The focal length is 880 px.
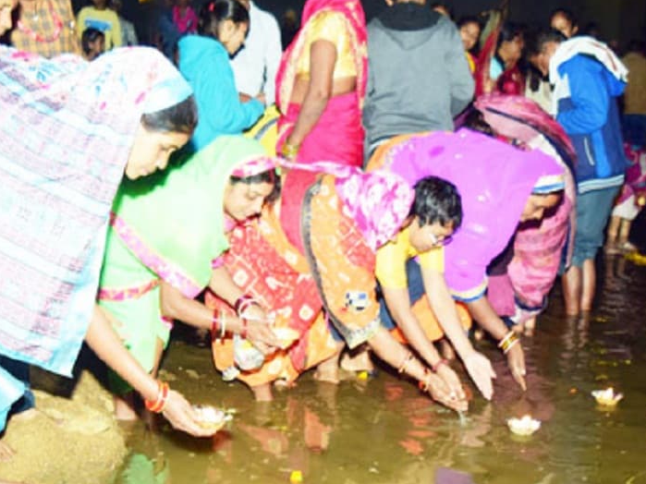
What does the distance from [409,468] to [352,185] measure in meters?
1.30

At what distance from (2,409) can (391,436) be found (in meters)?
1.68

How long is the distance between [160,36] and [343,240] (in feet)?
28.9

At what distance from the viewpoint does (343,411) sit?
4154 mm

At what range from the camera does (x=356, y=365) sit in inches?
187

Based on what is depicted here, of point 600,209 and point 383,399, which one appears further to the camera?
point 600,209

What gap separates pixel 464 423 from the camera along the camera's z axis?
13.4ft

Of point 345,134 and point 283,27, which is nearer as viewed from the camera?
point 345,134

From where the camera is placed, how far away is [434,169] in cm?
455

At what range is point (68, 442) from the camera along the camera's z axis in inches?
136

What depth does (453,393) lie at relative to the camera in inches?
160

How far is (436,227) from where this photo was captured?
3.92 metres

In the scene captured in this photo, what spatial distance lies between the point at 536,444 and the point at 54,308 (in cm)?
227

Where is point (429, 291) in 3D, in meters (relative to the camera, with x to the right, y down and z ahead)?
(0.52, 0.24, 4.25)

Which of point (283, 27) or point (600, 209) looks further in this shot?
point (283, 27)

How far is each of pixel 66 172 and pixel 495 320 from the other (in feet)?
8.64

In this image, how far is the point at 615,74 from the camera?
19.7 ft

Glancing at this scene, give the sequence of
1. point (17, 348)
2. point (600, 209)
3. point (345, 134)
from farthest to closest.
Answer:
point (600, 209) → point (345, 134) → point (17, 348)

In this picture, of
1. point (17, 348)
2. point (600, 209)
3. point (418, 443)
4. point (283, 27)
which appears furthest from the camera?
point (283, 27)

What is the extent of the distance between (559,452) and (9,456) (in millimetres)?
2276

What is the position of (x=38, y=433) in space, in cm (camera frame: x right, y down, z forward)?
(-113, 76, 345)

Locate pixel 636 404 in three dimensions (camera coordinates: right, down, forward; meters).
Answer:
(1.59, 0.82, 4.37)

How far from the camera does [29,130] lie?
2550mm
